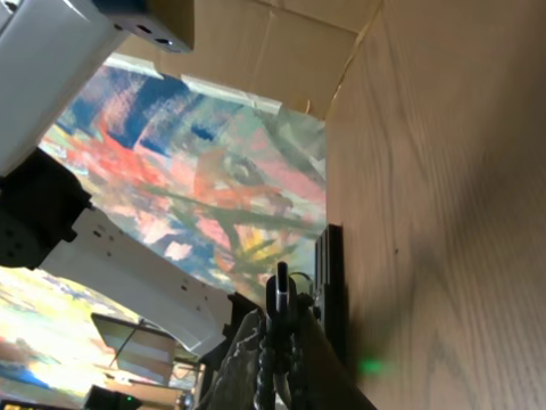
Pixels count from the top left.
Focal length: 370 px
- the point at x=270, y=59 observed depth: 0.753 m
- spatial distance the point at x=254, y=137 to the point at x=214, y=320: 0.615 m
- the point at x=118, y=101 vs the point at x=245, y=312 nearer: the point at x=245, y=312
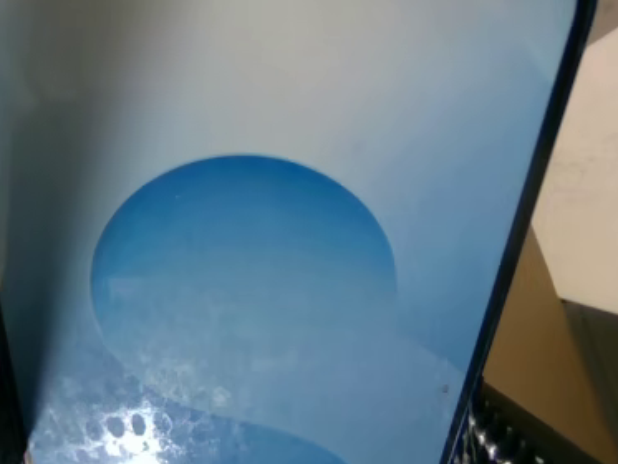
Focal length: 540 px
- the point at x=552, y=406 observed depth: 0.992 m
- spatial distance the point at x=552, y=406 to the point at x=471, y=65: 1.056 m
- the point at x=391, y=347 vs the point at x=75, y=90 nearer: the point at x=75, y=90
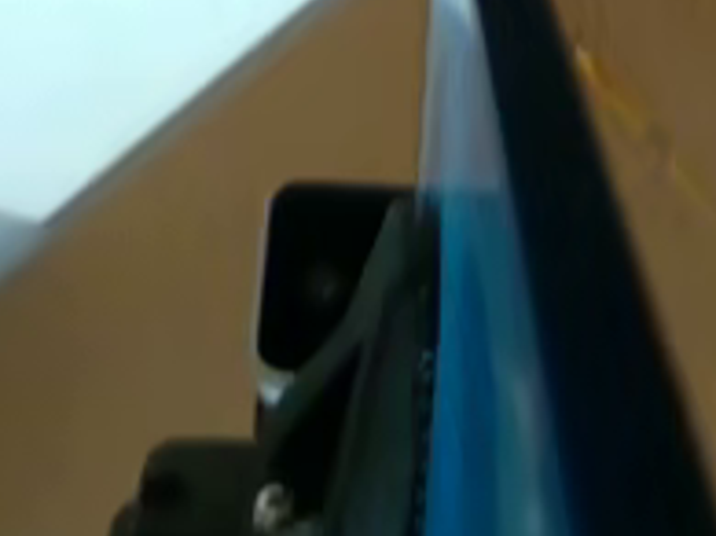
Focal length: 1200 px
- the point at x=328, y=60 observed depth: 0.779 m
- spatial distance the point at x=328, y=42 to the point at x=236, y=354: 0.211 m
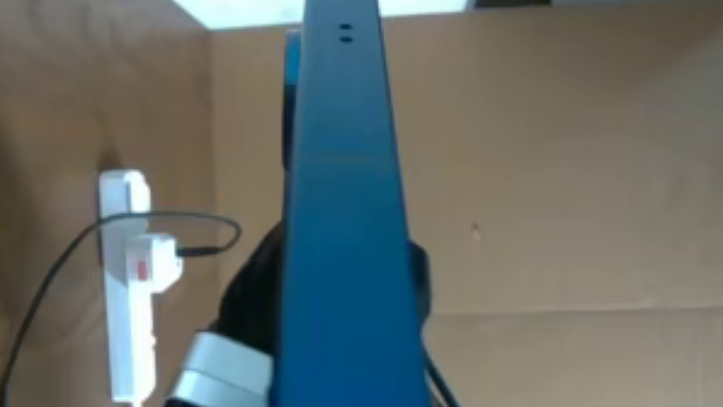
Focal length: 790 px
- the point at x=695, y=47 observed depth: 1.041 m
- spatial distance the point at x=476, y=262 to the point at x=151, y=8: 0.525 m
